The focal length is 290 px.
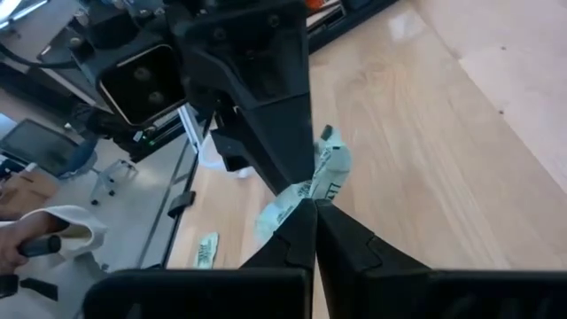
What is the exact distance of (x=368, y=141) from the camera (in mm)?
310

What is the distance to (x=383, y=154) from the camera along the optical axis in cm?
28.8

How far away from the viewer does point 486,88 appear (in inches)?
10.29

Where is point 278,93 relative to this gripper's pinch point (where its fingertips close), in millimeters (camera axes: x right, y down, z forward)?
(-14, -48, 17)

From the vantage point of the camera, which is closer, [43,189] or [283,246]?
[283,246]

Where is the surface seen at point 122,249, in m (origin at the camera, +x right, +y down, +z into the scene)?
(-1.371, 0.744, 2.398)

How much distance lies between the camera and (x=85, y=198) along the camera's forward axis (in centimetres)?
371.6

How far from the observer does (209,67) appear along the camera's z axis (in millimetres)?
128

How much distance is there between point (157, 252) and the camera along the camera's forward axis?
2051 mm

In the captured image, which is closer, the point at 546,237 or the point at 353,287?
the point at 353,287

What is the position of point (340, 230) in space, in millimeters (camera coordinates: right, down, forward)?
(15, 19, 77)

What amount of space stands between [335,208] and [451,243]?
15.5cm

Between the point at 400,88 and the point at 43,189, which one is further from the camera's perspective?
the point at 43,189

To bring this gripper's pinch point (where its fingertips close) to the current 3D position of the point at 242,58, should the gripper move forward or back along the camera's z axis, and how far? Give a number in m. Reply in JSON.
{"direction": "forward", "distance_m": 0.023}

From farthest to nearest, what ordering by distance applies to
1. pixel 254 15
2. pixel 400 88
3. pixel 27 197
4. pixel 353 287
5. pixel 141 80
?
pixel 27 197 → pixel 400 88 → pixel 141 80 → pixel 254 15 → pixel 353 287

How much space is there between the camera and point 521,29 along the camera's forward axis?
0.277 metres

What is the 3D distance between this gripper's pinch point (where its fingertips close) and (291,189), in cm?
2.2

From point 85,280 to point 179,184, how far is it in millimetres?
1887

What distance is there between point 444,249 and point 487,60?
198 mm

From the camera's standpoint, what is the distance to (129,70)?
0.477 feet

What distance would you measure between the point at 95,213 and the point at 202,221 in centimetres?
371.0

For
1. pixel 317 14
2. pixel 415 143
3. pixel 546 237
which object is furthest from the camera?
pixel 317 14

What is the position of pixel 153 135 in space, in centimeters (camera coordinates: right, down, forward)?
(-32.8, -6.4, 71.2)

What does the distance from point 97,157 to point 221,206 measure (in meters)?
4.075

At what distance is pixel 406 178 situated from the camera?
0.256 meters

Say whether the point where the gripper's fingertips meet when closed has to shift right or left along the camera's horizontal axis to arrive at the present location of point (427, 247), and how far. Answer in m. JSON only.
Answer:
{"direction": "right", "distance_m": 0.095}

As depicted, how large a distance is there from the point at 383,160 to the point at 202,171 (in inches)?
12.61
